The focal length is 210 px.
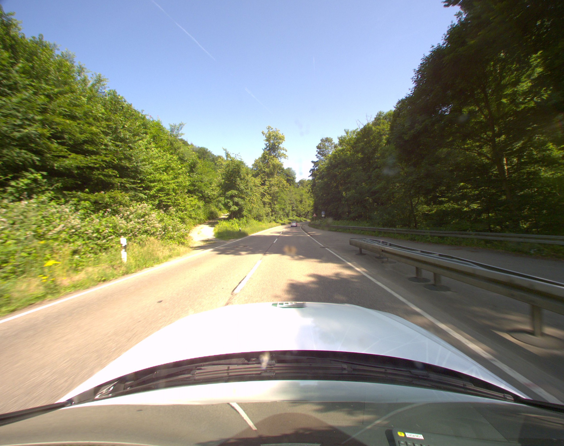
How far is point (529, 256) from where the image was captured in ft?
25.8

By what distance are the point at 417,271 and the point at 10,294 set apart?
371 inches

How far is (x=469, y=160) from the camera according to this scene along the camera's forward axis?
17.1 m

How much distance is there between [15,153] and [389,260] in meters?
13.8

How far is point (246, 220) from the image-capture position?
35.2 metres

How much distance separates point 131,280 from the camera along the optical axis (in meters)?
5.81

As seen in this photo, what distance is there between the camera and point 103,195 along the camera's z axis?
11236 millimetres

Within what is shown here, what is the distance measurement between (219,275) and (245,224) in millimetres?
28900

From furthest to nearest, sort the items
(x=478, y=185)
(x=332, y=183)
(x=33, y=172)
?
(x=332, y=183)
(x=478, y=185)
(x=33, y=172)

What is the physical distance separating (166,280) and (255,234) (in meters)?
22.0

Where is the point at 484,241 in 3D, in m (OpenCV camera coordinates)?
(9.72, 0.94, 10.31)

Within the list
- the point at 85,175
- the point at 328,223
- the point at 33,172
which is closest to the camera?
the point at 33,172

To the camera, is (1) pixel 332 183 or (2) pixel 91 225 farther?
(1) pixel 332 183

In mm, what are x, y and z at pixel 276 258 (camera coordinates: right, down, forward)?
(-407, 1575, 9069)

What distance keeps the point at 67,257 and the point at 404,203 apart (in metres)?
24.8

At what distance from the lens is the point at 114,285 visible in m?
5.23

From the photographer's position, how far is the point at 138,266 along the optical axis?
7.22 m

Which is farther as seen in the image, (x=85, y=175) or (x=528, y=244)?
(x=85, y=175)

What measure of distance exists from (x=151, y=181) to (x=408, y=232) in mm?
19191

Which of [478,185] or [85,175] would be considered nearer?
[85,175]

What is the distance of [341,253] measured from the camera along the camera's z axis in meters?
10.6

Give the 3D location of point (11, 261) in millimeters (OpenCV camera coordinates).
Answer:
(-6845, 984, 5259)

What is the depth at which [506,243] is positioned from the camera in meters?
8.65
